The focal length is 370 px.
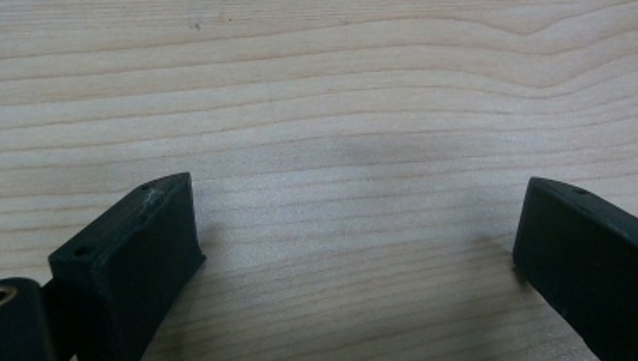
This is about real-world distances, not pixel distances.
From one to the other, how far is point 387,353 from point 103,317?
0.062 m

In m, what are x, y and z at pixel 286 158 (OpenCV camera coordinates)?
(-0.010, -0.007, 0.113)

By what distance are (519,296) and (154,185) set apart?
0.307 feet

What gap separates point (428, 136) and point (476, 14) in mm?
61

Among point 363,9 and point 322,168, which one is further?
point 363,9

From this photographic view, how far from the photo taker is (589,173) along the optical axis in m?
0.111

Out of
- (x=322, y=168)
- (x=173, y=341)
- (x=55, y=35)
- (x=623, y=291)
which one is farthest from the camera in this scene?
(x=55, y=35)

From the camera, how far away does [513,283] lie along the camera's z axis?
0.096 m

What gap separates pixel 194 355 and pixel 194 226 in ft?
0.103

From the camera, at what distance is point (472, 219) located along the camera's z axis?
0.342ft

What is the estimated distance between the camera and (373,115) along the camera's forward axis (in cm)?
12.0

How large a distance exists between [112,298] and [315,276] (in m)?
0.050

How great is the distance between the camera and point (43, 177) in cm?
11.0

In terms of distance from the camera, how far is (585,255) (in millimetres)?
69

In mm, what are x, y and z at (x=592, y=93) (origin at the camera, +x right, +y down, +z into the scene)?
(93, -30, 124)

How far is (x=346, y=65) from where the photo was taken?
5.11 inches

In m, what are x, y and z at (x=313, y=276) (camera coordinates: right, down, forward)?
(-0.001, 0.025, 0.098)

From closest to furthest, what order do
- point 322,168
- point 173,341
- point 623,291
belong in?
1. point 623,291
2. point 173,341
3. point 322,168

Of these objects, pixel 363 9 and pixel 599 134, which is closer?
pixel 599 134

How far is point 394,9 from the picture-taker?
142 millimetres

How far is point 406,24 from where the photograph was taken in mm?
139

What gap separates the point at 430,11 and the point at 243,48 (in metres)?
0.072

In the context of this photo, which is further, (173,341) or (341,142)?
(341,142)
